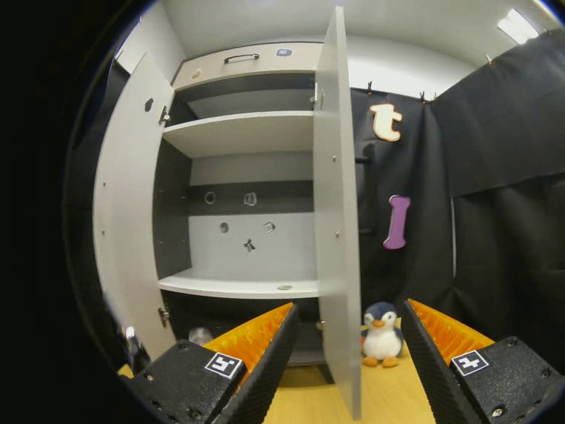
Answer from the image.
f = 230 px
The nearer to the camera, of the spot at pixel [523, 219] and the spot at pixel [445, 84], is the spot at pixel [523, 219].
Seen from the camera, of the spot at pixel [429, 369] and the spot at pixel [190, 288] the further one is the spot at pixel [190, 288].
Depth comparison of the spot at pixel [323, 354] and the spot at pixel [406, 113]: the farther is the spot at pixel [406, 113].
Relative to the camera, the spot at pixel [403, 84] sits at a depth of 958 millimeters.
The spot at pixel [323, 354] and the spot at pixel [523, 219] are 918 millimeters apart.
